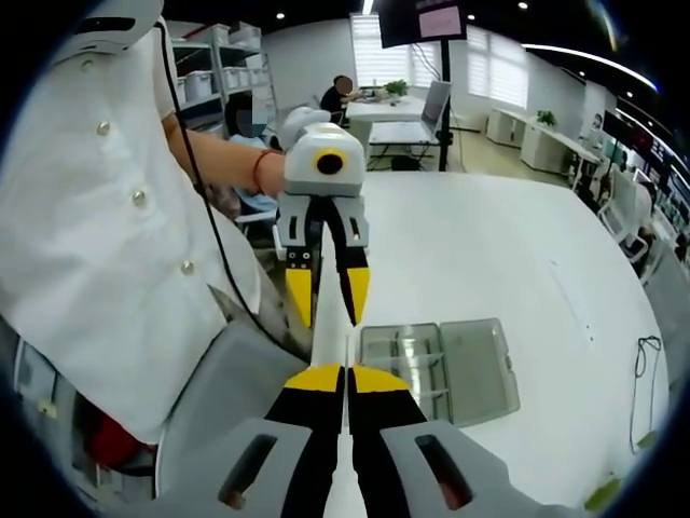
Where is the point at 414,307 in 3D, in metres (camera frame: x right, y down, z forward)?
(0.123, 0.076, 0.388)

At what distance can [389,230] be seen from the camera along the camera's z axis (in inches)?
21.27

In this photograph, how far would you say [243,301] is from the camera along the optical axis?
0.868 feet

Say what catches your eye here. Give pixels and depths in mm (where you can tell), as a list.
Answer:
- box [474, 372]: 269 mm
- divider [347, 340]

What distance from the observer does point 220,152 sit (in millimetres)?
257

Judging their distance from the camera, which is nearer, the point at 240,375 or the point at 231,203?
the point at 240,375

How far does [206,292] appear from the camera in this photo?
195 mm

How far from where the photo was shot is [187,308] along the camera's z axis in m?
0.171

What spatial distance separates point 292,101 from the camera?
3412 millimetres

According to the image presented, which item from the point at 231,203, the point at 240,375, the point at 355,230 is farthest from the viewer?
the point at 231,203

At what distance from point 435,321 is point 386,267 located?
0.494ft

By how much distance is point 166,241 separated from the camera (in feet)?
0.501

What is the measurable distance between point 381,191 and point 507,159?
352.5 cm

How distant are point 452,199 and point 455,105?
453.4 centimetres

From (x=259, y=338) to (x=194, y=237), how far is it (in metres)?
0.151

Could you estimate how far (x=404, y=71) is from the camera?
10.362 ft

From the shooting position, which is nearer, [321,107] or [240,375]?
[240,375]

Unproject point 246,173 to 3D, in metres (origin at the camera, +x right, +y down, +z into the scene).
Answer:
(-0.132, -0.121, 0.267)
